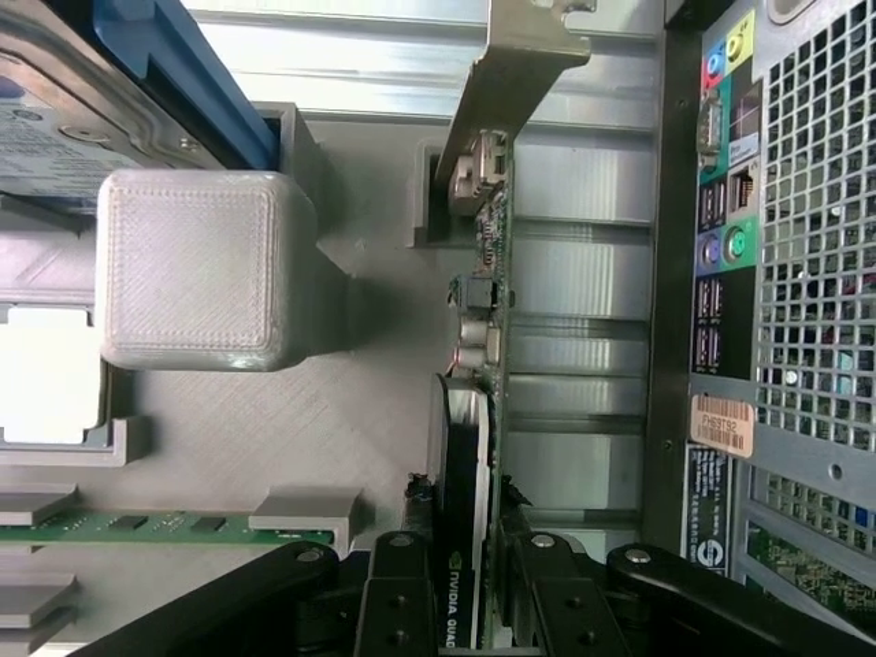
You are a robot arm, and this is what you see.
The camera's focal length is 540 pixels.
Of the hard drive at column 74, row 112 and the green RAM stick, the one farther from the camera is the green RAM stick.
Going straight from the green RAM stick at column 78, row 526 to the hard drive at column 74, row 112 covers 5.9 in.
